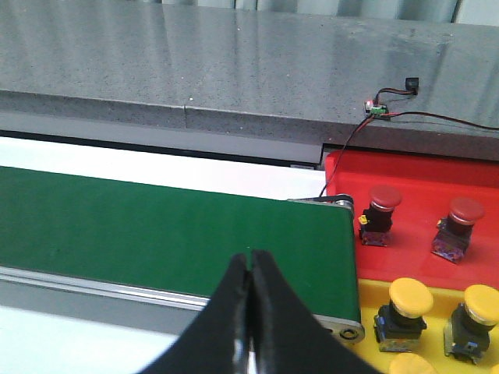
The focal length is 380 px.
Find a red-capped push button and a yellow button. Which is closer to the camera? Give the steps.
Red-capped push button: pixel (385, 196), depth ≈ 45.6 cm
Yellow button: pixel (411, 296), depth ≈ 34.3 cm
Compare the depths: 34.3 < 45.6
Answer: yellow button
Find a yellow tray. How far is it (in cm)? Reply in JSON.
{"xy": [373, 291], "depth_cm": 41.5}
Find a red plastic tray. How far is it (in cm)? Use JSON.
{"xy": [429, 182], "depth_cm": 60.0}
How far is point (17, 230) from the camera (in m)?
0.41
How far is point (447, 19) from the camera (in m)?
1.03
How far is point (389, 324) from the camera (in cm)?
36.4
